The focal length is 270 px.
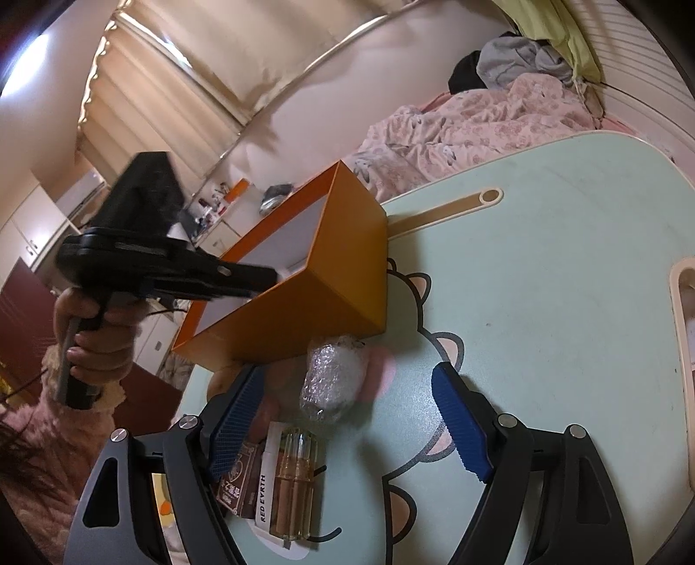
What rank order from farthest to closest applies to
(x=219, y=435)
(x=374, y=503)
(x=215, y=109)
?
(x=215, y=109), (x=374, y=503), (x=219, y=435)

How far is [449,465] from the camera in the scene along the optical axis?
3.62 inches

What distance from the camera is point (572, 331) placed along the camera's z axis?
0.087 metres

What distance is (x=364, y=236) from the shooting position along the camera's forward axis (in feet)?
0.622

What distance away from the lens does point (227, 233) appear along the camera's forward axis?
1527 mm

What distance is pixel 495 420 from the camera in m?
0.070

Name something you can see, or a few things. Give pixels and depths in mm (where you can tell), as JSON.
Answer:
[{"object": "mint table", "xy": [543, 304], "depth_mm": 104}, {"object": "clear bottle", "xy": [293, 483]}, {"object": "small brown box", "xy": [241, 483], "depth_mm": 132}]

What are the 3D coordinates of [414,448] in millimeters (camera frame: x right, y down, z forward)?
(32, 72, 108)

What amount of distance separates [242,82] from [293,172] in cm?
69.9

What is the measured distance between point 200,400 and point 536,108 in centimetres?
102.9

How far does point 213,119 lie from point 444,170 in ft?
4.719

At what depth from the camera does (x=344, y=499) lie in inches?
4.29

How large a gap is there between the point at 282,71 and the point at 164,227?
1.403 metres

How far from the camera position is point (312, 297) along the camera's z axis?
0.479ft

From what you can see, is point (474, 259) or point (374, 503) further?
point (474, 259)

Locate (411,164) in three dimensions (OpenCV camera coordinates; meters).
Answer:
(0.177, -0.360, 0.663)

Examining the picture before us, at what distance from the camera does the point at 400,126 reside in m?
0.865

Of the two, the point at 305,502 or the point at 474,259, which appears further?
the point at 474,259
